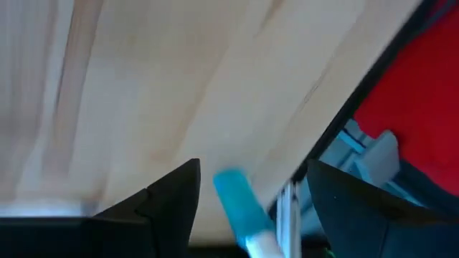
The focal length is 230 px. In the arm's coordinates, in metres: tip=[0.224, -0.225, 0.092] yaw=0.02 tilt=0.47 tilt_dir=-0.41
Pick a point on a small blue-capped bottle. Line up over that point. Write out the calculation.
Small blue-capped bottle: pixel (237, 208)
Spot straight below the gripper: (199, 107)
Offset right in the picture ≈ 0.012 m
Offset up in the picture ≈ -0.076 m
Picture right, in the arm's axes = (cos(yaw), sin(yaw)) = (cos(0.02), sin(0.02)) = (1.000, 0.020)
Picture up, in the arm's axes = (-sin(yaw), cos(yaw)) = (-0.020, 1.000)
Move = offset right × picture right + offset up × picture up = 0.012 × (1.000, 0.020) + (-0.076) × (-0.020, 1.000) = (0.014, -0.076) m
Goal = tip + move = (0.224, -0.225) + (0.014, -0.076) = (0.238, -0.301) m
Distance to move = √(0.014² + (-0.076)²) = 0.077 m
Lined up before moving (within 0.02 m)? 0.077 ≥ 0.02, so no
